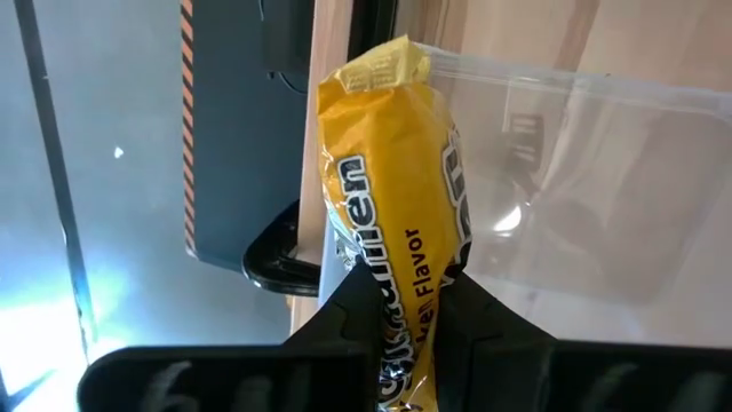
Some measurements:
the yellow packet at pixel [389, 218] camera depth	0.08 m
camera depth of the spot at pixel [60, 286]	1.63 m
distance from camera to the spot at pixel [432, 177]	0.08 m
